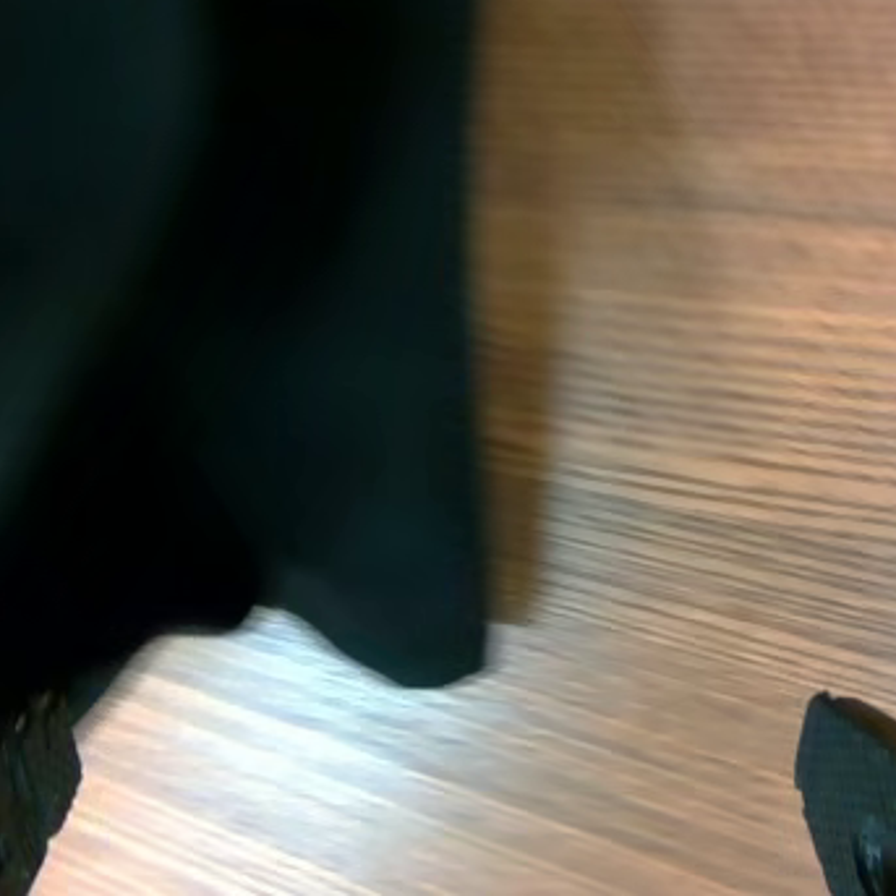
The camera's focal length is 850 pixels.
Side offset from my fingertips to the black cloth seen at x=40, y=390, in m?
left: 0.090
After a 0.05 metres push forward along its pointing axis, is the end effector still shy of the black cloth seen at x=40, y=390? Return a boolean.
True
